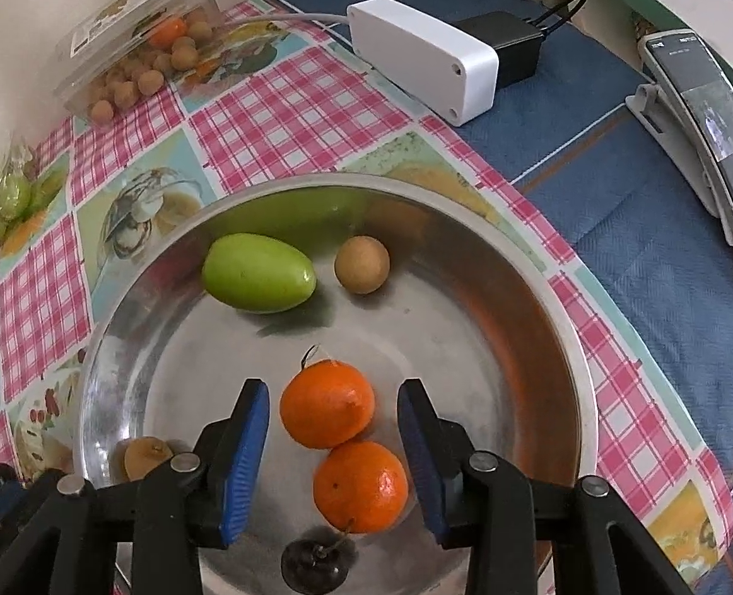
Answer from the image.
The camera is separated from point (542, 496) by 7.5 centimeters.
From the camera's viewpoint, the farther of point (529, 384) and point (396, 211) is point (396, 211).
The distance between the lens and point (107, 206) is 23.6 centimeters.
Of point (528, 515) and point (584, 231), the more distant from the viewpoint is point (584, 231).
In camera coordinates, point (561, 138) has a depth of 19.9 centimeters.
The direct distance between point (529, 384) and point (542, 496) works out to 7.4 centimeters.
